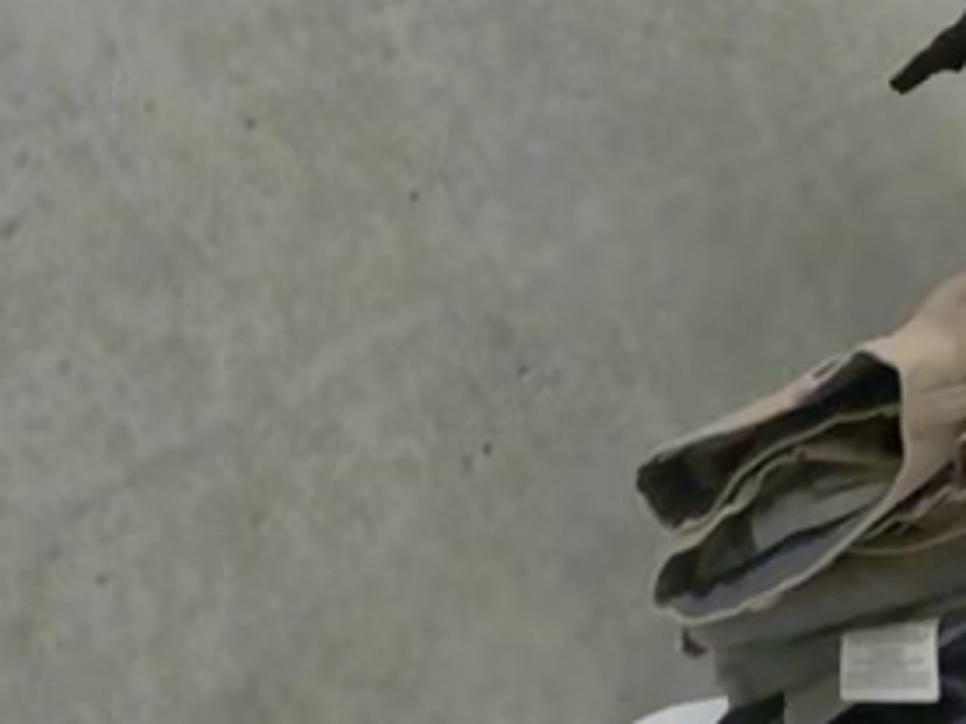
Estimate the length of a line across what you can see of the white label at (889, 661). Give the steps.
Real size ≈ 4.2 cm
Opposite edges: (841, 661), (936, 661)
Size in the image = 936 - 841 = 95 px
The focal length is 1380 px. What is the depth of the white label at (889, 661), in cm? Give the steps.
Distance from the camera = focal length · real size / size in the image = 1380 · 4.2 / 95 = 61.0 cm
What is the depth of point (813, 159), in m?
1.428
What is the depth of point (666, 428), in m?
1.085
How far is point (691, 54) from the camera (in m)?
1.299
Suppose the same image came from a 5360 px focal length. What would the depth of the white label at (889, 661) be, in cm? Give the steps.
Distance from the camera = focal length · real size / size in the image = 5360 · 4.2 / 95 = 237.0 cm
